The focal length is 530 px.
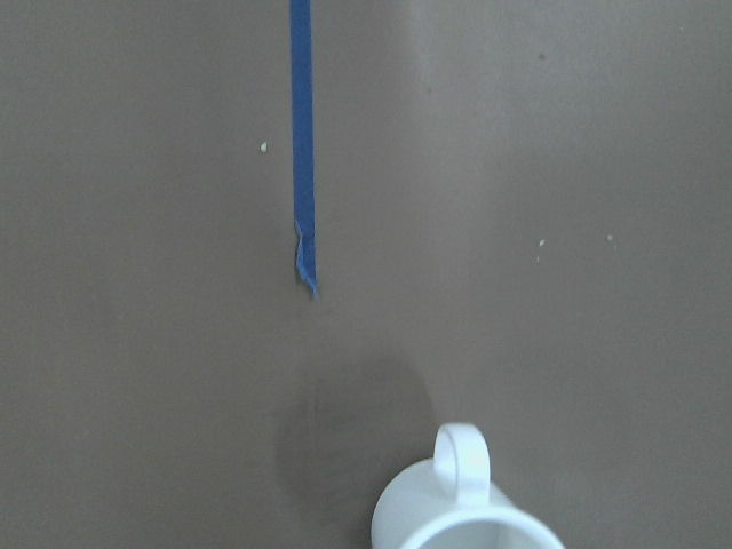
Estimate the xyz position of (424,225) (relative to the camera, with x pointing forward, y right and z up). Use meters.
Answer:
(0.256, 0.028, 0.025)

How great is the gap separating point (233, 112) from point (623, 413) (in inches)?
9.58

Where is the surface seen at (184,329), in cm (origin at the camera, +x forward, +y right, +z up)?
(24.6, -8.4, -2.5)

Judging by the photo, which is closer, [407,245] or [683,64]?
[407,245]

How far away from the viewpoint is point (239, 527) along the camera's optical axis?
0.249 m

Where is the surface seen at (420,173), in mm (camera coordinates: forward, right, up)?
(256, 26, 50)

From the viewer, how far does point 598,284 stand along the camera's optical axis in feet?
0.878

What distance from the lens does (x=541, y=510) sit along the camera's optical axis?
26.4cm

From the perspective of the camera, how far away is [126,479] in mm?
244

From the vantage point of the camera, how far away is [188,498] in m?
0.246

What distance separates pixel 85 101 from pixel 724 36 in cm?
32.5

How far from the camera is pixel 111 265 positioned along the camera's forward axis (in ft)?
0.799

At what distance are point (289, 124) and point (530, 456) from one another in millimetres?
200

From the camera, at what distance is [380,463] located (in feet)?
0.838

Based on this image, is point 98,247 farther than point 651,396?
No

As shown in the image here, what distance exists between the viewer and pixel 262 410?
0.818ft

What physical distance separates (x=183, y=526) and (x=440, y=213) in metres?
0.191

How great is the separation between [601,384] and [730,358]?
7.5cm

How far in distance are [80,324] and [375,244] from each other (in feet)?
0.461

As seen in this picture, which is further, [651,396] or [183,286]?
[651,396]

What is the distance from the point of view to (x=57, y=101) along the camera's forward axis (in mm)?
243
